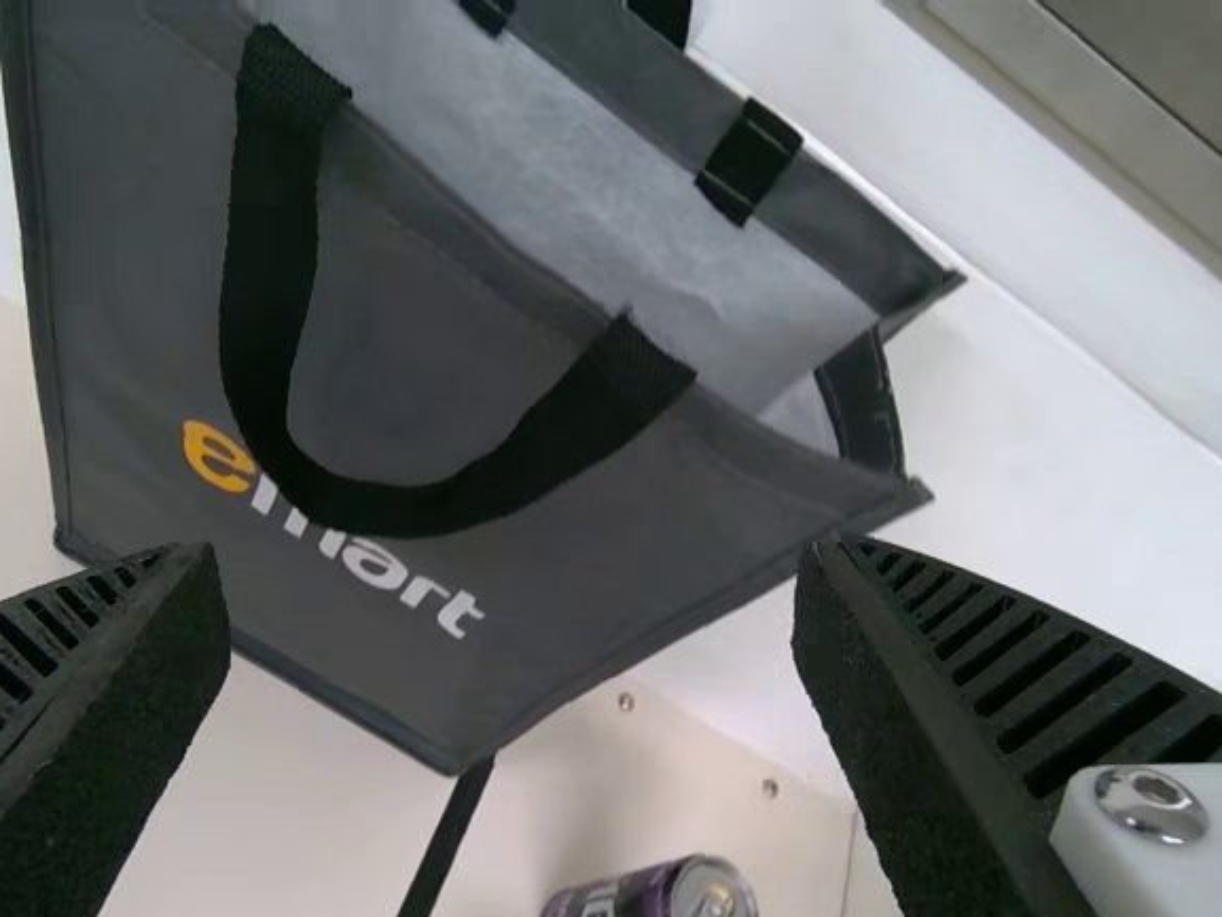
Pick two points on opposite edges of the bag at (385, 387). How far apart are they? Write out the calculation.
Physical size ≈ 36.6 cm
Edges: (39, 387), (884, 387)
Size in pixels = 884 − 39 = 845 px
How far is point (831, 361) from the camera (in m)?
0.347
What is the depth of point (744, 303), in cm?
34.6
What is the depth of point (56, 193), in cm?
27.8
